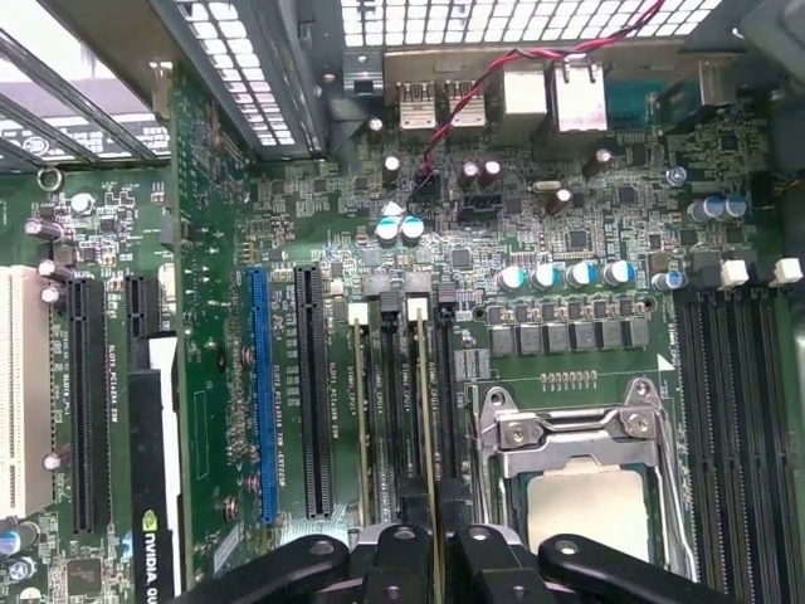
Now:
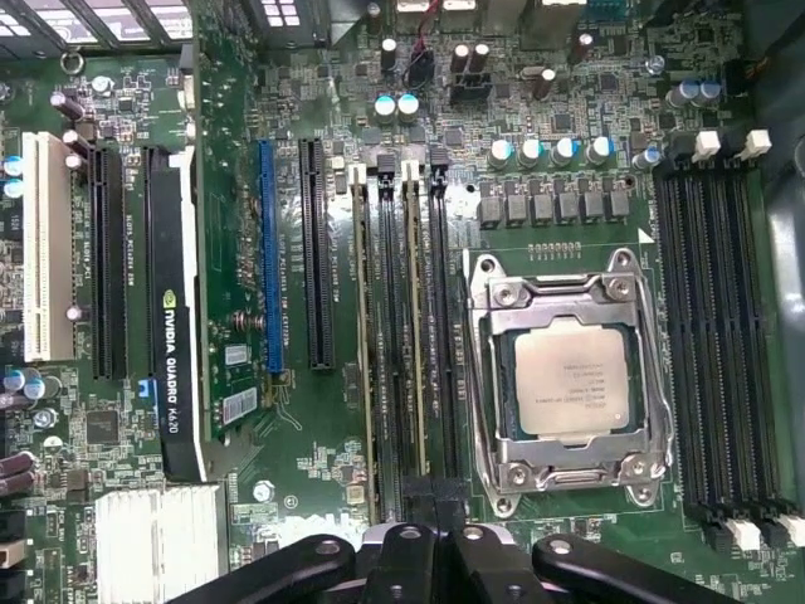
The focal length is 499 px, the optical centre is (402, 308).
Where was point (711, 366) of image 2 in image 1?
[735, 505]
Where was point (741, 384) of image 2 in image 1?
[768, 524]
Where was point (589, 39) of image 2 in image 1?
[607, 155]
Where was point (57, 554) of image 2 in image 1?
out of view
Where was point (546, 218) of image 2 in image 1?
[561, 349]
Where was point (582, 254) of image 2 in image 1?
[599, 384]
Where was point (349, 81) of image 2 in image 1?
[348, 195]
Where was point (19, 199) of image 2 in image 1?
out of view
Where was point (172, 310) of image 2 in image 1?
[153, 533]
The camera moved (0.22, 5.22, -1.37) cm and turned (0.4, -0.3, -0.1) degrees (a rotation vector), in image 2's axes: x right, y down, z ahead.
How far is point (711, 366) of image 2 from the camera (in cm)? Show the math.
Match in image 1: (735, 505)
Lens distortion: small
With the camera's turn undone = (735, 505) rotated by (-0.4, 0.3, 0.1) degrees = (739, 510)
Shift in y = 510 − 366 = 144 px
Pixels from centre = 510 − 308 = 202 px
Depth = (focal length × move down − pixels from centre × move ahead) ÷ shift = (499 × 5.22 − 202 × (-1.37)) ÷ 144 = (2604.78 − (-276.74)) ÷ 144 = 2881.52 ÷ 144 = 20.0 cm
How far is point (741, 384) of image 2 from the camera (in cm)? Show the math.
Match in image 1: (768, 524)
Lens distortion: small
With the camera's turn undone = (768, 524) rotated by (-0.4, 0.3, 0.1) degrees = (773, 530)
Shift in y = 530 − 384 = 146 px
Pixels from centre = 530 − 308 = 222 px
Depth = (focal length × move down − pixels from centre × move ahead) ÷ shift = (499 × 5.22 − 222 × (-1.37)) ÷ 146 = (2604.78 − (-304.14)) ÷ 146 = 2908.92 ÷ 146 = 19.9 cm
